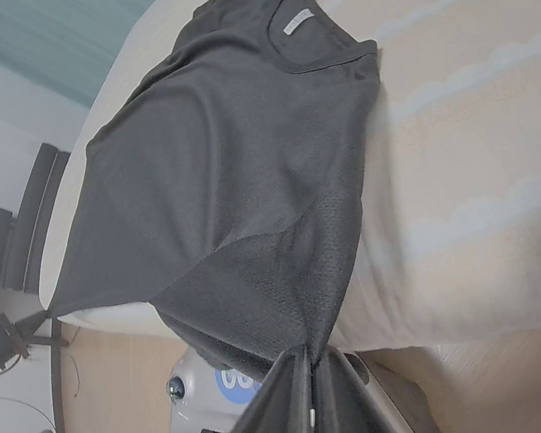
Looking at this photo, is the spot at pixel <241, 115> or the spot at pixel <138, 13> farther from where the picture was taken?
The spot at pixel <138, 13>.
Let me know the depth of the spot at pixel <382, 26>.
16.0 centimeters.
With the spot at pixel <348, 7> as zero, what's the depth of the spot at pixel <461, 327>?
-8.2 centimeters.
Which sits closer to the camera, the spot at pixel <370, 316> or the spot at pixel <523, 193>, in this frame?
The spot at pixel <523, 193>.
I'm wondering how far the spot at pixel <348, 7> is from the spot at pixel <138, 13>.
194.4 centimeters.
